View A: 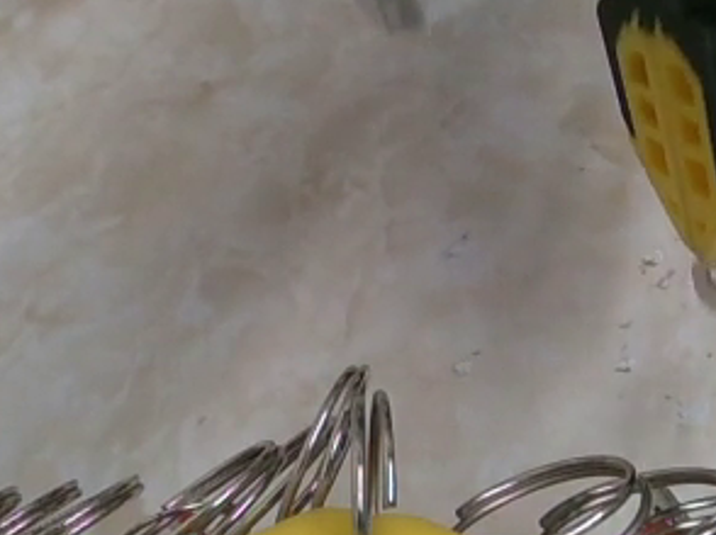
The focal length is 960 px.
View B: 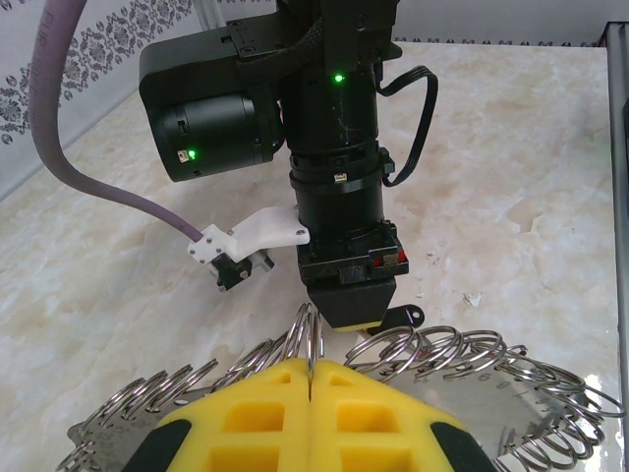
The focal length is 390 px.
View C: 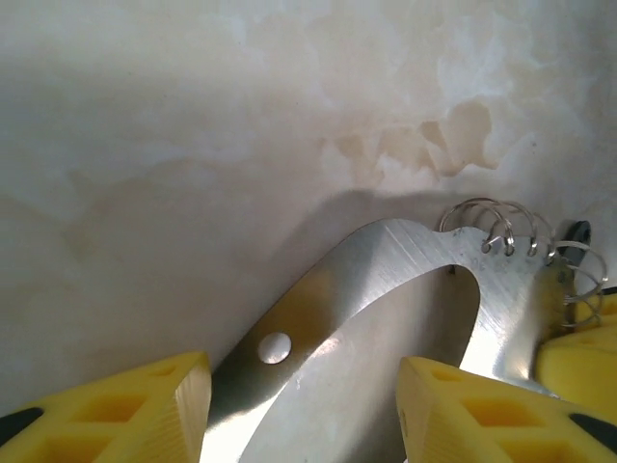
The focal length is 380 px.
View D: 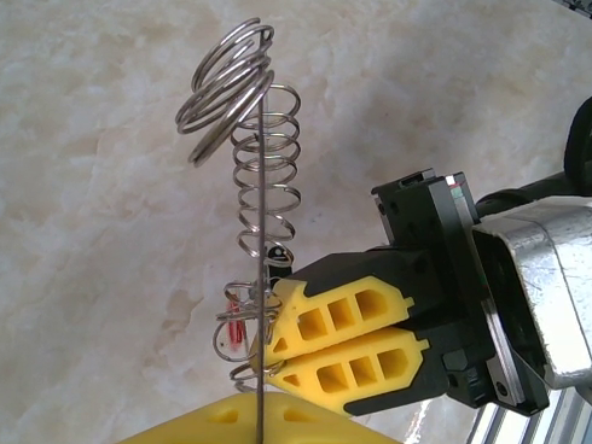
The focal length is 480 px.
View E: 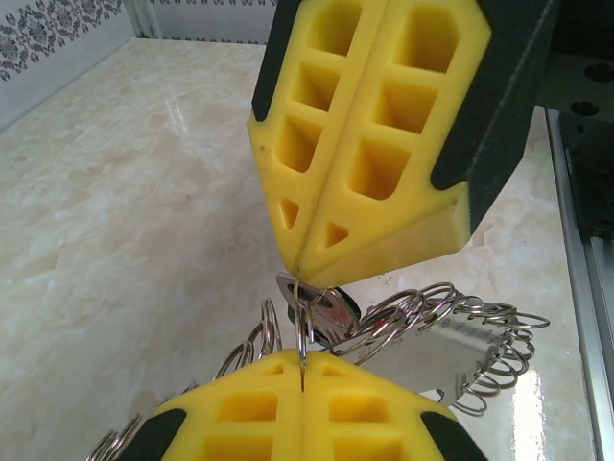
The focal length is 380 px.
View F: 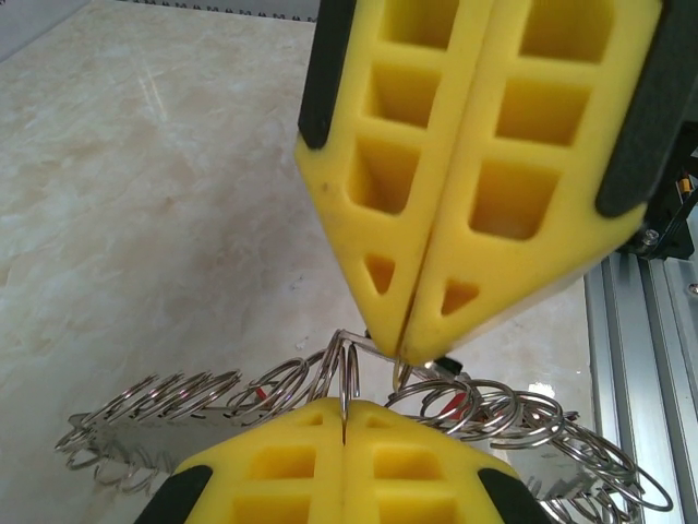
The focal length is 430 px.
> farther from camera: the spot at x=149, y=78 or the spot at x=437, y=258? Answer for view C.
The spot at x=437, y=258
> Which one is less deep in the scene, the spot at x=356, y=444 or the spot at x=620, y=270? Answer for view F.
The spot at x=356, y=444
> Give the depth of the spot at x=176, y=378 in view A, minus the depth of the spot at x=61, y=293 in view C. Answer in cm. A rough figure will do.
27 cm
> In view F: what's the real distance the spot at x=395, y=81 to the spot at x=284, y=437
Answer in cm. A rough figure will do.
6 cm
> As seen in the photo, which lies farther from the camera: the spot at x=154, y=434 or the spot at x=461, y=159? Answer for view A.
The spot at x=461, y=159
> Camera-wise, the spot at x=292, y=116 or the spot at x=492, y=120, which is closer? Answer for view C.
The spot at x=292, y=116
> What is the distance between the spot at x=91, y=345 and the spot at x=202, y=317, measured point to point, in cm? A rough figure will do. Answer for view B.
11 cm
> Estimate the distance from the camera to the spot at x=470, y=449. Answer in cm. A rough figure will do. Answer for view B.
6 cm
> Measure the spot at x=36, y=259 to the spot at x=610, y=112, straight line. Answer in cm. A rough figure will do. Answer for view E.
43 cm
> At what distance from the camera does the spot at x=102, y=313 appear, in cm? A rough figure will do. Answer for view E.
32 cm
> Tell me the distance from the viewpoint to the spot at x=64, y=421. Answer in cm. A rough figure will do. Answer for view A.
35 cm
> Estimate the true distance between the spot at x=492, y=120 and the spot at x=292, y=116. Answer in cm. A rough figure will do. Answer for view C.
9 cm
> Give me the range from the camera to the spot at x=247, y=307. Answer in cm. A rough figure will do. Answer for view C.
10 cm
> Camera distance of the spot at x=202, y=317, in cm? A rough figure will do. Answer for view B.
35 cm
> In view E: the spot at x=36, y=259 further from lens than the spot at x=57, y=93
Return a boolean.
False
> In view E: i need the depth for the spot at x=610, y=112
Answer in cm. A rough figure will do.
10 cm
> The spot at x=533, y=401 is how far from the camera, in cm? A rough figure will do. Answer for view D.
19 cm
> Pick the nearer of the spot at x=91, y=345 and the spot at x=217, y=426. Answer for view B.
The spot at x=217, y=426
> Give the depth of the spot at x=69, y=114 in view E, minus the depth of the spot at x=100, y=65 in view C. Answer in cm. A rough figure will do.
47 cm
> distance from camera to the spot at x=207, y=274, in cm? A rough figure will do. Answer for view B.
38 cm
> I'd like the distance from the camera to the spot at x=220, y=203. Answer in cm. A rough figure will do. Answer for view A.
40 cm
